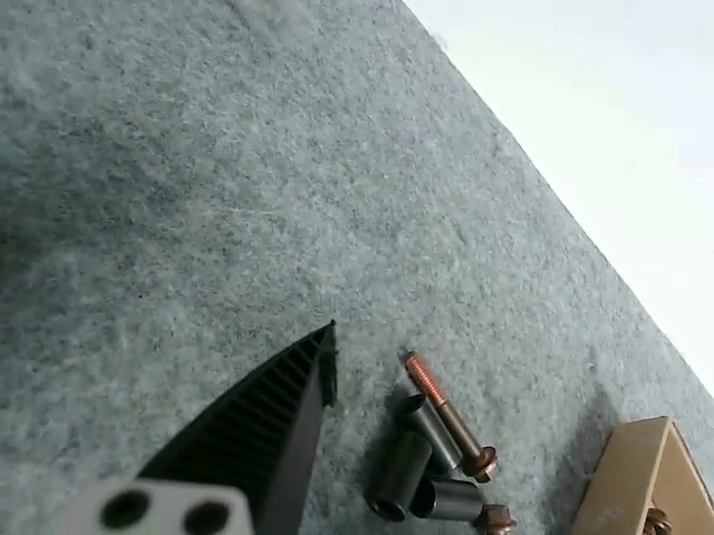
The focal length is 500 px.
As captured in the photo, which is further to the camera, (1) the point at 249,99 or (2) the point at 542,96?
(2) the point at 542,96

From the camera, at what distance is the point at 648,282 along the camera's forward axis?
1.711 feet

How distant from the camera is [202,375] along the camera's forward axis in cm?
17.8

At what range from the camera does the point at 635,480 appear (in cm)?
31.8

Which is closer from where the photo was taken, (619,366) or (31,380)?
(31,380)

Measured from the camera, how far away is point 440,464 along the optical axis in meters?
0.235

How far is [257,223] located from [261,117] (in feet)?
0.193

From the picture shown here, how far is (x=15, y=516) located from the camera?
0.130m

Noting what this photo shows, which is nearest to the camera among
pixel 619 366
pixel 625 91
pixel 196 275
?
pixel 196 275

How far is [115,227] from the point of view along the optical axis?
0.175 m

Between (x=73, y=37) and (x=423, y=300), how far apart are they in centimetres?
20.1

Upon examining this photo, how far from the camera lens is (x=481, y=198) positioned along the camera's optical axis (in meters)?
0.375

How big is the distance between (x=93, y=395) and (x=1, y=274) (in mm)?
44

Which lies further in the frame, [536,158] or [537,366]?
[536,158]

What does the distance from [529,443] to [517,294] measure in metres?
0.104

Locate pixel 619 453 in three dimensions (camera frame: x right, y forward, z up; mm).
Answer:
(185, 356, -130)

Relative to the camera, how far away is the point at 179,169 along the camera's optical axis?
201 millimetres

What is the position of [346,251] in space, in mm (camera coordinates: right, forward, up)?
(-6, 253, 9)

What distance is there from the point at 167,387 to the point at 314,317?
0.072 meters

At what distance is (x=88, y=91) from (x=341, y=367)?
0.148 m

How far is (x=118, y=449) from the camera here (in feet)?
0.499

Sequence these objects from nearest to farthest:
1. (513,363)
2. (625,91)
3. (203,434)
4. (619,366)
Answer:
(203,434), (513,363), (625,91), (619,366)

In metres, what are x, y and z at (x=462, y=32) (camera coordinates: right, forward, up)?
(0.083, 0.402, 0.188)
